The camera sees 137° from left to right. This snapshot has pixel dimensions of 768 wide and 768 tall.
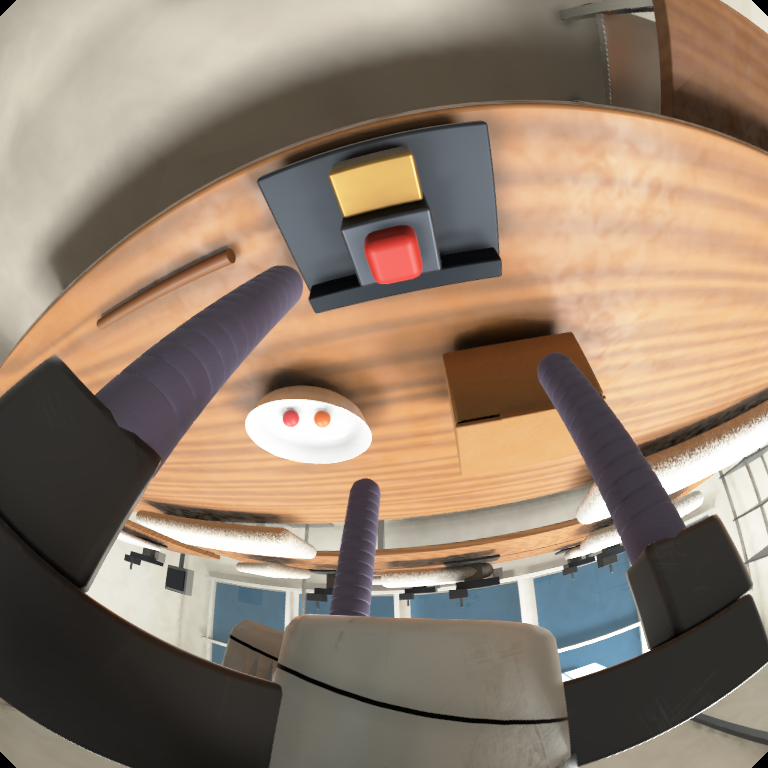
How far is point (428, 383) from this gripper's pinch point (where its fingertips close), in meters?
0.29

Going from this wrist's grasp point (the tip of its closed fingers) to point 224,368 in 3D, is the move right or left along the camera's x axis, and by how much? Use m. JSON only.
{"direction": "left", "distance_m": 0.042}

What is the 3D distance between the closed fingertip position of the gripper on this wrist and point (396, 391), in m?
0.30

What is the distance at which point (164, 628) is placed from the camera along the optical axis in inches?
123.49

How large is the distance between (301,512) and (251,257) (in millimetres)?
841

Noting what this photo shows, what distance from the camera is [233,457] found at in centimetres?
61.1

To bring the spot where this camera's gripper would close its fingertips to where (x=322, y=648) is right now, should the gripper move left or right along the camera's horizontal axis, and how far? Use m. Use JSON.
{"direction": "left", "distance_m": 0.016}

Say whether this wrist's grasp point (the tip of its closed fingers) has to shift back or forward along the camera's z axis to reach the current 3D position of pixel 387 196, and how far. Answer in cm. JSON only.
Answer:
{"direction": "forward", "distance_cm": 3.9}

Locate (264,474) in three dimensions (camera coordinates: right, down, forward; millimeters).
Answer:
(-273, 207, 678)

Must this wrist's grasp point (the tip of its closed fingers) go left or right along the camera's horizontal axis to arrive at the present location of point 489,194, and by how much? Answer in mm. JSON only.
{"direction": "right", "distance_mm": 70}

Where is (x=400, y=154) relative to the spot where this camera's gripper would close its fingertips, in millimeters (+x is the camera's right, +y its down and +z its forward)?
(1, -140, 18)

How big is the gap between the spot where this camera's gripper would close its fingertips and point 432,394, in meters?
0.32

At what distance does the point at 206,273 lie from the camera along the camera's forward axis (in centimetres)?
26.5

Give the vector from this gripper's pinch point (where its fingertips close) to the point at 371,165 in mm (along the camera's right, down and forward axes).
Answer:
(-16, -134, 22)

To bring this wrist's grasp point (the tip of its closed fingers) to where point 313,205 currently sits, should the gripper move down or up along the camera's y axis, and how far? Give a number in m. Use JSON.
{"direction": "up", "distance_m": 0.135}

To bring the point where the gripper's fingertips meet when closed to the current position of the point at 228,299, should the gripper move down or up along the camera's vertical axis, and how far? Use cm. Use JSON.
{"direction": "up", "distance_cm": 2.3}

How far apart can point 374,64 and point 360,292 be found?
0.87 m

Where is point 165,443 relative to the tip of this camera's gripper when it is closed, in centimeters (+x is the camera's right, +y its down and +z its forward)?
(-4.3, 0.8, -9.9)

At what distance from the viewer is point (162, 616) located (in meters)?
3.22

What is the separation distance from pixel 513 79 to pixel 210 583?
20.001 ft
